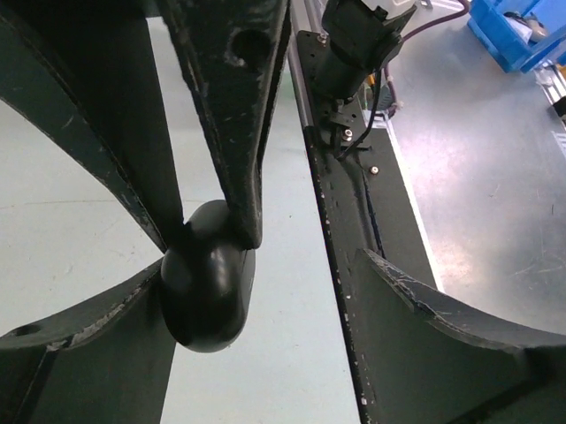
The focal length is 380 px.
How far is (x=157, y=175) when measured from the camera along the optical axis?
0.117 meters

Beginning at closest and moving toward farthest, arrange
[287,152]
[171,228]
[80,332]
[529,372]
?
[529,372]
[80,332]
[171,228]
[287,152]

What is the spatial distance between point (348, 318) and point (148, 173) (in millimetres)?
308

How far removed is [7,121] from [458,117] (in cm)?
57.8

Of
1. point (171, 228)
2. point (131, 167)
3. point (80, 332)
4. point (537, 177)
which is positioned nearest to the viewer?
point (80, 332)

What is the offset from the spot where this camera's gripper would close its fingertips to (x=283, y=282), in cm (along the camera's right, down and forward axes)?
(0.5, 4.9, 22.3)

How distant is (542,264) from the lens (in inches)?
19.57

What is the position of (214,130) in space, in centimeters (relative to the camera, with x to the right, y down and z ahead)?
(-1.6, -1.9, 8.7)

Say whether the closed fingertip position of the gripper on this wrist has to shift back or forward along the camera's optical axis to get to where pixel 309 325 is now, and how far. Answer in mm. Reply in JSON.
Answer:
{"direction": "forward", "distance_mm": 212}

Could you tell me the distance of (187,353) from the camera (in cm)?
31.5

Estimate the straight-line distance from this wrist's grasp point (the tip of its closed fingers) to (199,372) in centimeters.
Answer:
20.8

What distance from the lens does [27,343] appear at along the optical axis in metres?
0.059

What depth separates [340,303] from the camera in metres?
0.383

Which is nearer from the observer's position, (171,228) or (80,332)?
(80,332)

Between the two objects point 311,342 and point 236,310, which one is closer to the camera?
point 236,310

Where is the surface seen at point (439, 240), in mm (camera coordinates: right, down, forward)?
(185, 34, 457)

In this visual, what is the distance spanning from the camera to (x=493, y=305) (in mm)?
440

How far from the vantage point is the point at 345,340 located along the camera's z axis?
1.202ft

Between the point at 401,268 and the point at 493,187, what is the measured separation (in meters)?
0.221

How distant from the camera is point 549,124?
2.157ft

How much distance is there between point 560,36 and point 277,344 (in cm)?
66.2

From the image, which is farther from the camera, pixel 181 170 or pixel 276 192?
pixel 276 192

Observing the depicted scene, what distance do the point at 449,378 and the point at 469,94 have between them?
649 mm

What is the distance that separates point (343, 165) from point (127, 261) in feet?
0.869

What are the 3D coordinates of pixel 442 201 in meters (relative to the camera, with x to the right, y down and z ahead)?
(0.202, -0.013, 0.488)

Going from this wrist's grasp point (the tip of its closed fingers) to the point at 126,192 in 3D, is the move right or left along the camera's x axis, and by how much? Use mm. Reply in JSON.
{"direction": "left", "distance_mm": 38}

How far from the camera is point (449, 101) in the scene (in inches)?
23.33
